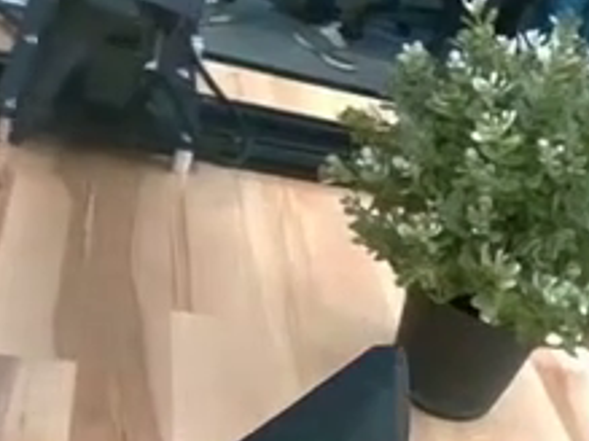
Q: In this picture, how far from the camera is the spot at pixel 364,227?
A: about 0.414 m
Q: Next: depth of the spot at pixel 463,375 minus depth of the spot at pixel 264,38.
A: about -2.639 m
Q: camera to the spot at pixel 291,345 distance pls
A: about 0.503 m
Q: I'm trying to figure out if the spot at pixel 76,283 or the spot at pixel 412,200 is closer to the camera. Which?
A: the spot at pixel 412,200
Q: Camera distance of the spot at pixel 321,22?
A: about 3.346 m
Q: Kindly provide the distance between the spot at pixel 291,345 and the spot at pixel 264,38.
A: about 2.682 m
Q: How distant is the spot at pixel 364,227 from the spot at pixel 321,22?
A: about 3.025 m
